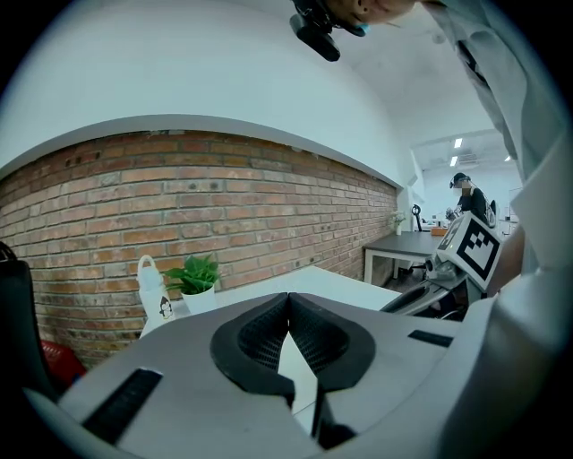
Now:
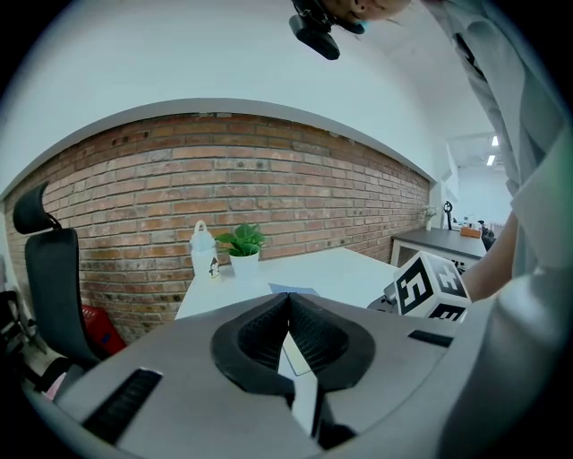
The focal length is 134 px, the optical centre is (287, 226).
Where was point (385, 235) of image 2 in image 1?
[356, 246]
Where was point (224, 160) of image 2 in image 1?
[174, 182]
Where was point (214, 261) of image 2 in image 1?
[164, 300]
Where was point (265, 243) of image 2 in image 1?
[224, 272]
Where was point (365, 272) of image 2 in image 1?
[336, 294]
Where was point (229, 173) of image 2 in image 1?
[180, 197]
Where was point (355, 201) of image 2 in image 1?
[322, 216]
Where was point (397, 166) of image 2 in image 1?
[363, 176]
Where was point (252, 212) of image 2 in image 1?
[207, 238]
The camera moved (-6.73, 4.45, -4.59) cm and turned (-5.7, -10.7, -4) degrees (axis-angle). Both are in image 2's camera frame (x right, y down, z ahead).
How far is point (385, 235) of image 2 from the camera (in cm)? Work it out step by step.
Same point in image 1: (356, 246)
Lens distortion: too large to triangulate
Estimated depth ≈ 106.6 cm
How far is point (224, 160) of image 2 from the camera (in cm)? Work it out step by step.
Same point in image 1: (174, 182)
Lens distortion: too large to triangulate
Estimated depth ≈ 52.9 cm
